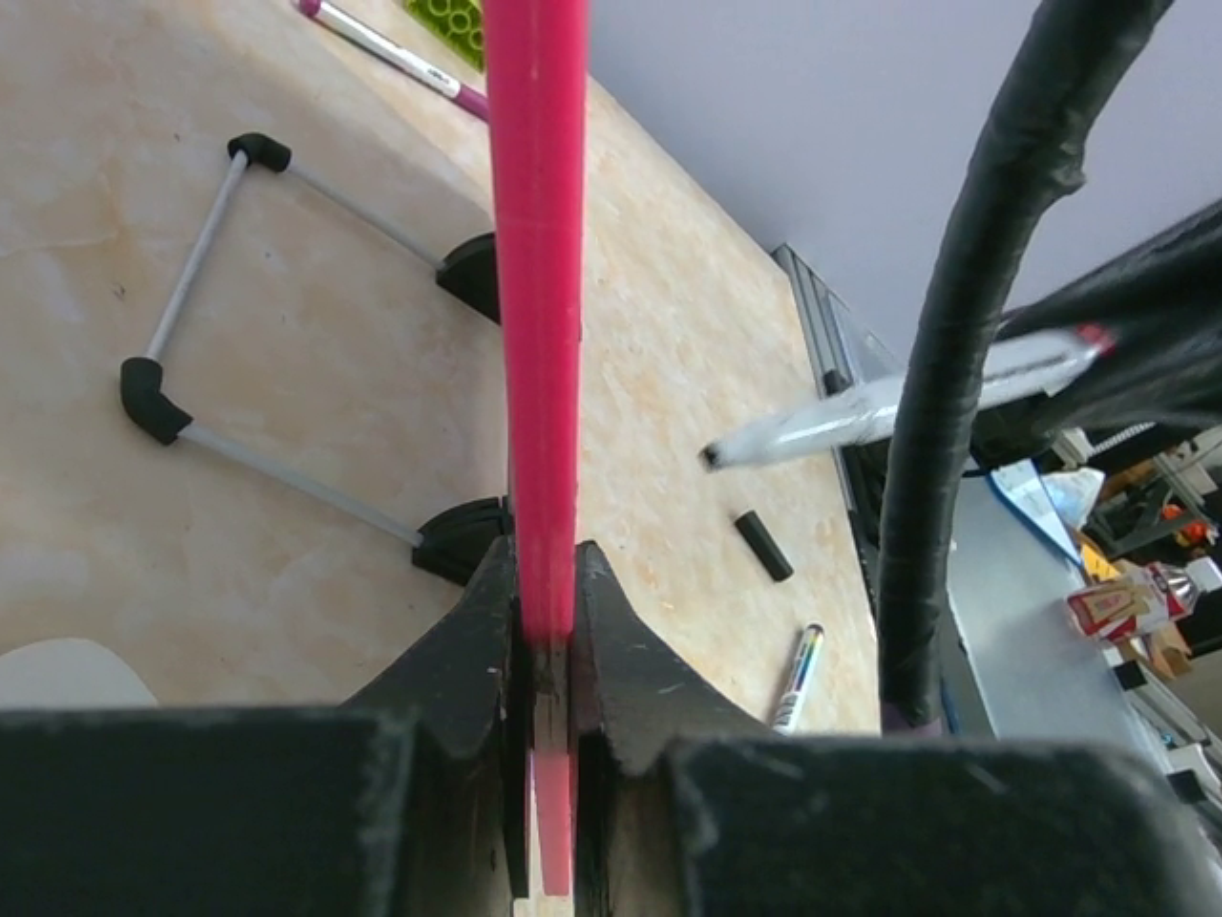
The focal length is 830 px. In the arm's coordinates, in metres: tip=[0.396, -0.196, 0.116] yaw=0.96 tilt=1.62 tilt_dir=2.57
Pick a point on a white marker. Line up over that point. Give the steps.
White marker: at (1037, 362)
Going straight down, the gripper lands at: (293, 755)
Offset right in the picture ≈ 0.060 m
Offset up in the picture ≈ 0.032 m
Picture right, in the arm's axes = (cos(yaw), sin(yaw)) = (cos(0.96), sin(0.96)) = (0.574, 0.819)
Picture up, in the arm's axes = (-sin(yaw), cos(yaw)) = (-0.819, 0.574)
Move = offset right × picture right + offset up × picture up = 0.060 × (0.574, 0.819) + 0.032 × (-0.819, 0.574) = (0.008, 0.068) m
Goal = tip + move = (0.396, -0.196) + (0.008, 0.068) = (0.404, -0.128) m
Distance to move = √(0.008² + 0.068²) = 0.068 m
Lined up already (within 0.02 m)? 0.068 ≥ 0.02, so no
